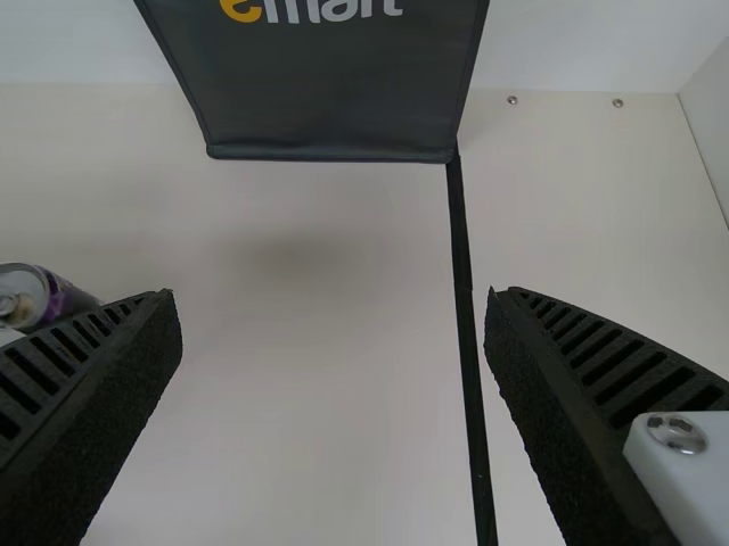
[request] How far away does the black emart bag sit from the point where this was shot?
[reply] I'd estimate 433 mm.
